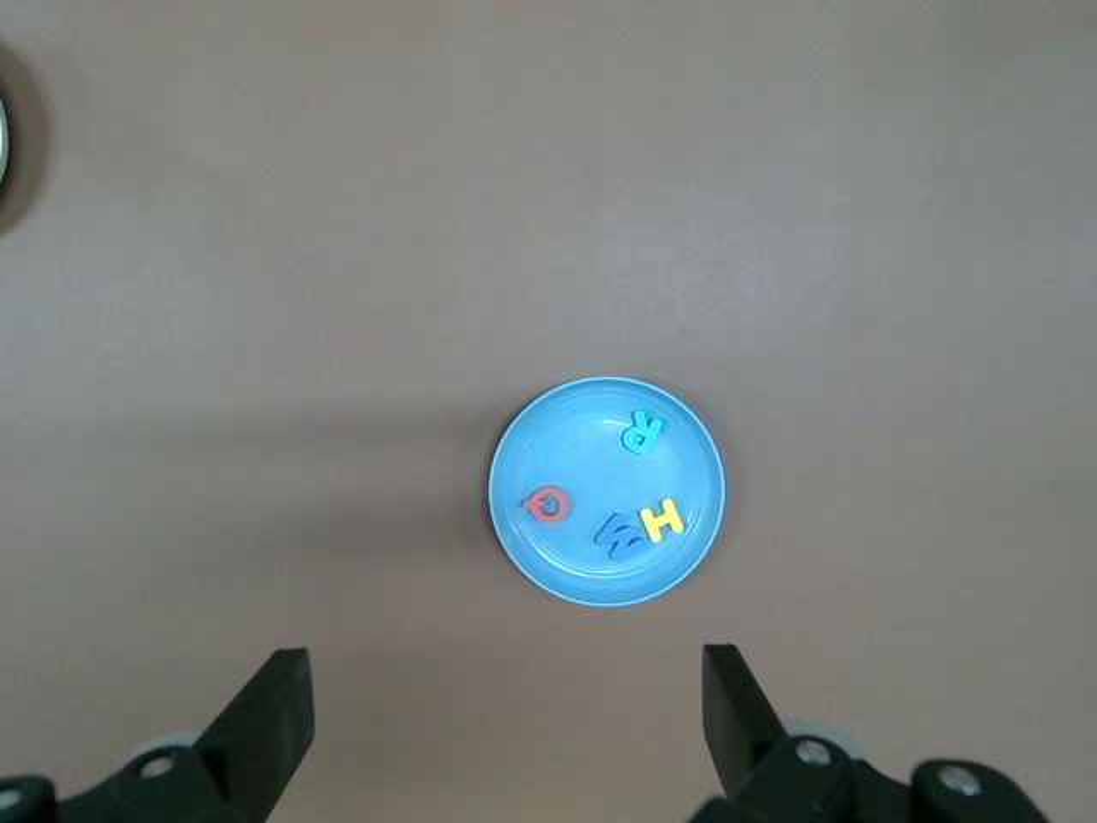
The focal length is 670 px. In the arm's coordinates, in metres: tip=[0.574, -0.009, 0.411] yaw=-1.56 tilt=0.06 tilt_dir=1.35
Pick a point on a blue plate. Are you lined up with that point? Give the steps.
Blue plate: pixel (607, 472)
Where the gripper would land: (561, 434)
Offset right in the image ≈ 0.040 m
Offset up in the image ≈ -0.033 m
Image right, in the arm's axes = (cos(yaw), sin(yaw)) = (cos(-1.56), sin(-1.56)) = (0.011, -1.000)
Image up, in the arm's axes = (-sin(yaw), cos(yaw)) = (1.000, 0.011)
Move = offset right · image right + offset up · image up = 0.040 · (0.011, -1.000) + (-0.033) · (1.000, 0.011) = (-0.033, -0.040) m
Goal = tip + move = (0.574, -0.009) + (-0.033, -0.040) = (0.541, -0.049) m
Distance to move = √((-0.033)² + (-0.040)²) = 0.052 m
Lined up (within 0.02 m)? 0.052 ≥ 0.02, so no
